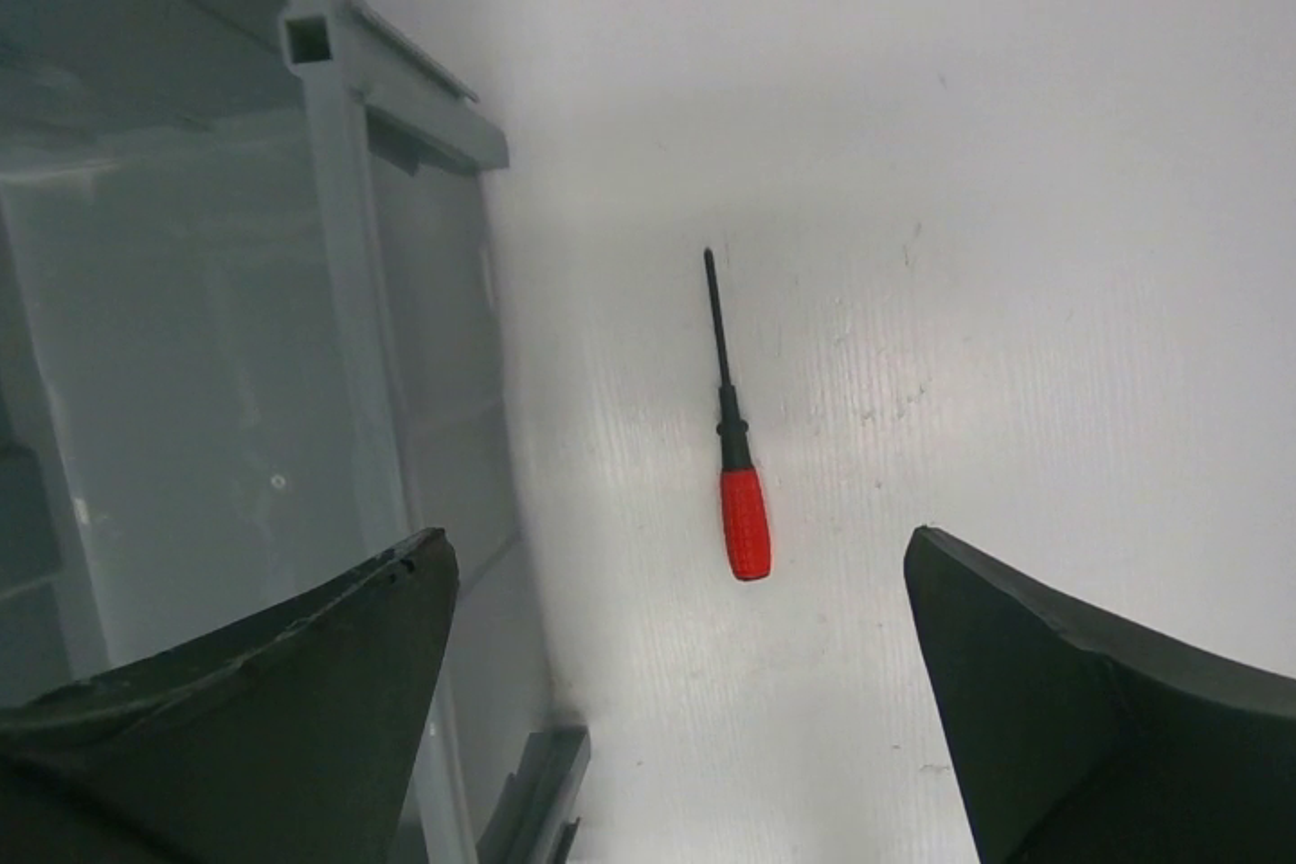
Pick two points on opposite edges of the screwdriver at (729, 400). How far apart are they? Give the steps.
True size ≈ 16.5 cm
Endpoints: (711, 252), (752, 580)
Size in the image = √((752 - 711)² + (580 - 252)²) = 331 px
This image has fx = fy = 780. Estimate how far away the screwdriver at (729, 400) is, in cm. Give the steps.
Depth = focal length · true size / size in the image = 780 · 16.5 / 331 = 38.9 cm
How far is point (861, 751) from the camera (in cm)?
42.0
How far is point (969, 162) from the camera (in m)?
0.37
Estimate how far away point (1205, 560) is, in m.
0.39
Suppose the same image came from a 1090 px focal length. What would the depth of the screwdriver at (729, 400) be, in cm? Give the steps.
Depth = focal length · true size / size in the image = 1090 · 16.5 / 331 = 54.3 cm
